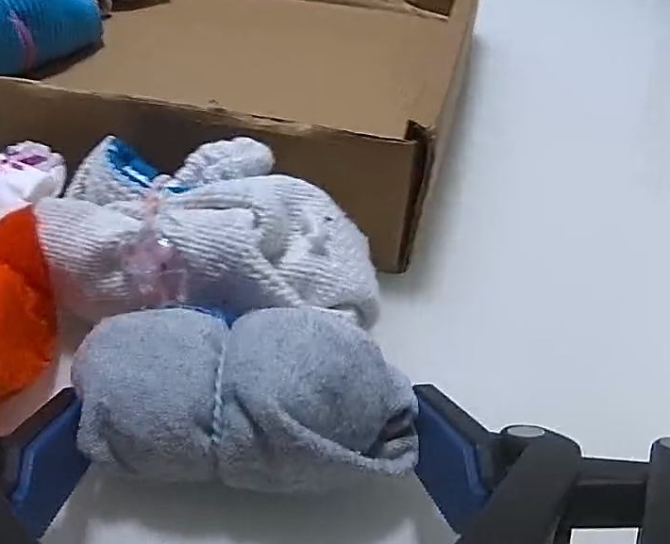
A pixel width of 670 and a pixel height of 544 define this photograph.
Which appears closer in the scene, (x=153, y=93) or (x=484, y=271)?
(x=484, y=271)

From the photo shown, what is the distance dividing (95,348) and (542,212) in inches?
6.72

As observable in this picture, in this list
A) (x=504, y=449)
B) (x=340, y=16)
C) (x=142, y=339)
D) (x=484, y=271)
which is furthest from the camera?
(x=340, y=16)

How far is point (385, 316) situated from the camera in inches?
7.84

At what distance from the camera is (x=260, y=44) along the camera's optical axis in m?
0.328

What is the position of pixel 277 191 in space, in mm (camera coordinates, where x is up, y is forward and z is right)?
(18, 158, -13)

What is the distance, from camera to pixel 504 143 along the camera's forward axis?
0.280 meters

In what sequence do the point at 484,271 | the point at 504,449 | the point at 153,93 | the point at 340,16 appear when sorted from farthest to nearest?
the point at 340,16 → the point at 153,93 → the point at 484,271 → the point at 504,449

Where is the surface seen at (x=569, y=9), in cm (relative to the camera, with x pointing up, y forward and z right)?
(17.1, 42.7, 16.0)

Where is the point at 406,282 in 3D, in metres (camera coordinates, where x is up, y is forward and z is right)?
(-0.003, 0.211, 0.022)

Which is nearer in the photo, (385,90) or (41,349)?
(41,349)

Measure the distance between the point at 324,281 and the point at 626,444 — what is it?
0.298 ft

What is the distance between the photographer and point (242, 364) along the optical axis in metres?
0.124

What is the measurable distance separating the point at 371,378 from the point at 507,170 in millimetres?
160

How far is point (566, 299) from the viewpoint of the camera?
21.0 cm

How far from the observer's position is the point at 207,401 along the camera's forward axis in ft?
0.402

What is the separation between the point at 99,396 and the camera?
123mm

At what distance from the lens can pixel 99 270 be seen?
15.8 cm

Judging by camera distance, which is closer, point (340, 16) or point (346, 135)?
point (346, 135)

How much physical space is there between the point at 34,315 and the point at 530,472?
12.3 cm

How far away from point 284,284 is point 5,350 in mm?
66

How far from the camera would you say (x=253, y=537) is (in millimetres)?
143

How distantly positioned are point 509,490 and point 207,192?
98mm
